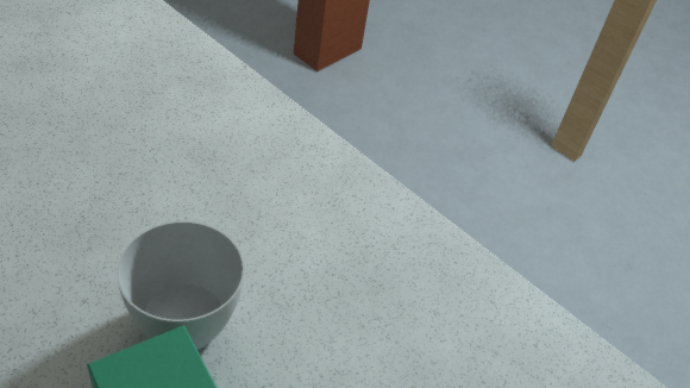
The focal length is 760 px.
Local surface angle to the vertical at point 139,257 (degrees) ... 9 degrees
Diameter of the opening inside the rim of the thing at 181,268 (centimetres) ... 6.9cm
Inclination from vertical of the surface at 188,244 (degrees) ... 10 degrees
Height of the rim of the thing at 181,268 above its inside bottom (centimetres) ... 4.7cm
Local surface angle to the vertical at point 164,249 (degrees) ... 11 degrees
